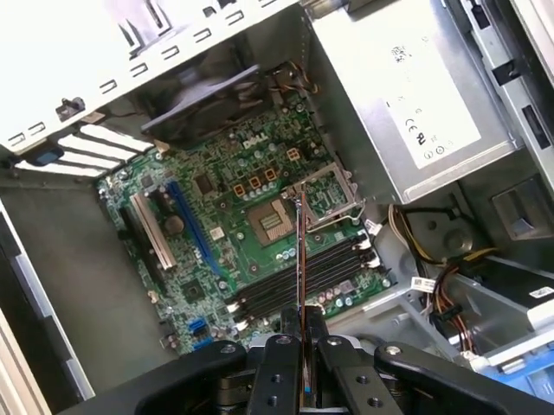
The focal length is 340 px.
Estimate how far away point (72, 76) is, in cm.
38.6
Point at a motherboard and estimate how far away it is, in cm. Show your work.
Position in the image: (202, 215)
Endpoints: (139, 273), (354, 188)
Size in pixels = sqrt((354 - 139)^2 + (273 - 188)^2) = 231 px
Real size: about 24.8 cm
Distance = focal length * real size / size in pixels = 340 * 24.8 / 231 = 36.5 cm
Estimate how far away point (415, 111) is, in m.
0.211
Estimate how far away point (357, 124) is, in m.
0.224
